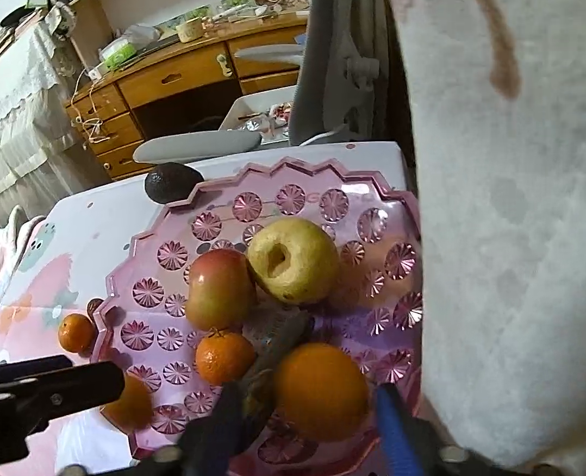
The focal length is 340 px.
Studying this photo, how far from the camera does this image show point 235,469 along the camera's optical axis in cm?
14.2

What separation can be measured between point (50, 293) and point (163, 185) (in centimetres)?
23.7

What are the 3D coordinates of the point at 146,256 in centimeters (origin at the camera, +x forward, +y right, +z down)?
(28.8, -13.6, 1.2)

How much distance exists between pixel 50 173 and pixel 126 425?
1689mm

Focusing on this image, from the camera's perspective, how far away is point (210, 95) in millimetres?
1554

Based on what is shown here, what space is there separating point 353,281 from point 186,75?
3.715ft

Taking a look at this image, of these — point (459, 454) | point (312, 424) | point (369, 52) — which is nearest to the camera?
point (459, 454)

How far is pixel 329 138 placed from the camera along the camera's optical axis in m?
0.559

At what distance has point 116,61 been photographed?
3.827 ft

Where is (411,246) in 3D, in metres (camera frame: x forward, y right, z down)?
(0.235, 0.087, 0.005)

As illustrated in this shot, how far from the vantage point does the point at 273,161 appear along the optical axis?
44.5 cm

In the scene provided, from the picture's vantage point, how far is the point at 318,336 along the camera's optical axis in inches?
9.72

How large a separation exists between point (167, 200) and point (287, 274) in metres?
0.249

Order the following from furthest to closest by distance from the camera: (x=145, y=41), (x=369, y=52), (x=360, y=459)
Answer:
(x=145, y=41) → (x=369, y=52) → (x=360, y=459)

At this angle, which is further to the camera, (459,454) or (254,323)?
(254,323)

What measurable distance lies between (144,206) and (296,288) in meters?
0.318

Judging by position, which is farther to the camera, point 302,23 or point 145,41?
point 145,41

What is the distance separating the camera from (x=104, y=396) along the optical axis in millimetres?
115

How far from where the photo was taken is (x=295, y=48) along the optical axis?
867 millimetres

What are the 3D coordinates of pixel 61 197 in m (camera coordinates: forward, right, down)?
(1.470, -1.235, -0.282)

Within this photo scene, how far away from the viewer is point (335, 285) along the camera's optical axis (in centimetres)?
27.0

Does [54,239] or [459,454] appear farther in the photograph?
[54,239]

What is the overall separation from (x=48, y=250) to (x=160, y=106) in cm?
112.2
